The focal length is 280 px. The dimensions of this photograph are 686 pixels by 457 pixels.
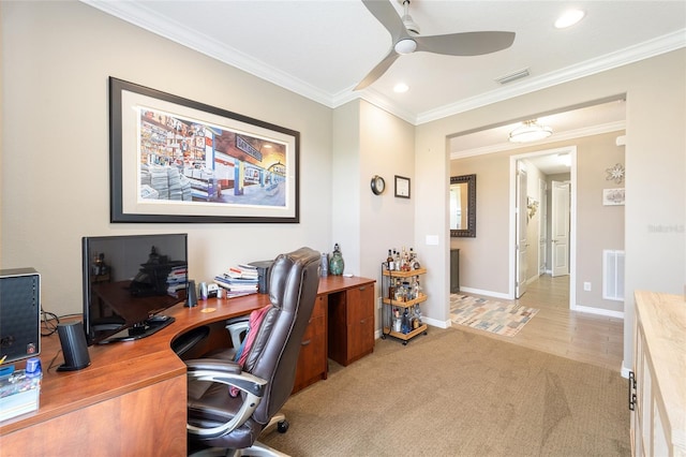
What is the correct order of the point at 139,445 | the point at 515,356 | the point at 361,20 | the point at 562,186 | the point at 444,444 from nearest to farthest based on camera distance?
the point at 139,445
the point at 444,444
the point at 361,20
the point at 515,356
the point at 562,186

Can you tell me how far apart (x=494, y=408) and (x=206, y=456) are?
183 cm

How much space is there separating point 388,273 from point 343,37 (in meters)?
2.24

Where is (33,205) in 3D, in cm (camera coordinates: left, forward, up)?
(172, 158, 13)

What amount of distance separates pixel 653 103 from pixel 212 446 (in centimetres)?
371

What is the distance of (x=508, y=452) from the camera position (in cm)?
160

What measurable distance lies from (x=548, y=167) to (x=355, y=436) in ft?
23.0

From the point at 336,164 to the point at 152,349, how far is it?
7.98ft

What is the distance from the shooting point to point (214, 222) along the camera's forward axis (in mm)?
2287

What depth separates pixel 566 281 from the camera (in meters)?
6.23

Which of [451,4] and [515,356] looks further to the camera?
[515,356]

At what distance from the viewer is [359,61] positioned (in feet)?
8.18

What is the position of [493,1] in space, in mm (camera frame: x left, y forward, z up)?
(-960, 1812, 1446)

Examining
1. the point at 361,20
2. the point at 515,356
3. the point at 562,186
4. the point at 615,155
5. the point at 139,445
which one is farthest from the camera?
the point at 562,186

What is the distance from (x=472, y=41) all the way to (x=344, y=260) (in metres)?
2.16

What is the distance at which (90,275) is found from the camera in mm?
1223

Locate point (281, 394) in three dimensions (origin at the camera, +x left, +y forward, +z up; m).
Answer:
(0.28, 1.31, -0.76)

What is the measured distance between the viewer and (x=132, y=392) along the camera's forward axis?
99 cm

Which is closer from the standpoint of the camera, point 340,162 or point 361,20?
point 361,20

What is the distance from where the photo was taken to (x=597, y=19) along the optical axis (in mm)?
1970

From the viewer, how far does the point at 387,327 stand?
3250 millimetres

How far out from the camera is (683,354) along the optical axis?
0.80m

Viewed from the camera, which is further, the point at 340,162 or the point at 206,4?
the point at 340,162
